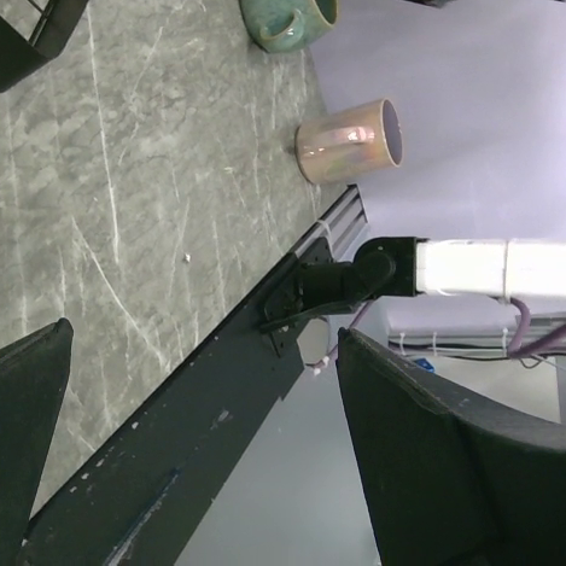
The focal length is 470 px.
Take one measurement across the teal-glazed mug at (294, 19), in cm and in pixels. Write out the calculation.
Actual size ≈ 11.0 cm
Edge pixels: (244, 19), (336, 19)
Size in the image = 336 − 244 = 92 px
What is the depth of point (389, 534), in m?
0.102
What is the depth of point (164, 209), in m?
0.403
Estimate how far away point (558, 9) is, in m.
0.562
